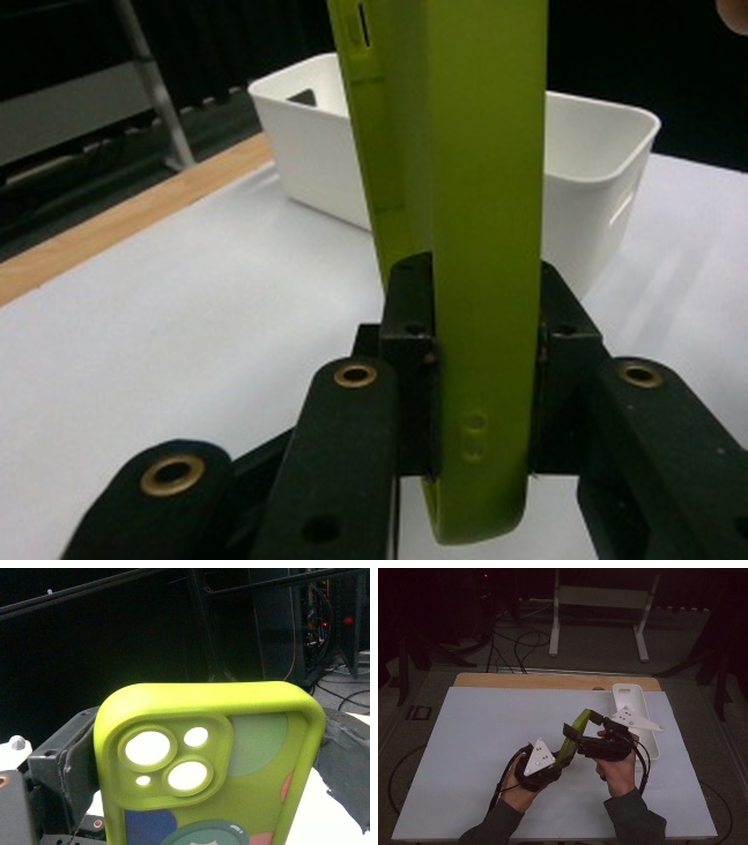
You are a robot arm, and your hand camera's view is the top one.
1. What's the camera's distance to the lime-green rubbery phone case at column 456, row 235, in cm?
7.2 centimeters
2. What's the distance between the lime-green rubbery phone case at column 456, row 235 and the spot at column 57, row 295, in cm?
38.4 centimeters
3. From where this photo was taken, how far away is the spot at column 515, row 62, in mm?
62 millimeters
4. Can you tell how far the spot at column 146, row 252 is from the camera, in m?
0.402 meters
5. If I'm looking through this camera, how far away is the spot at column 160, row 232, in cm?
42.3 centimeters
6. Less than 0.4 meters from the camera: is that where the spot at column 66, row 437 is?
yes
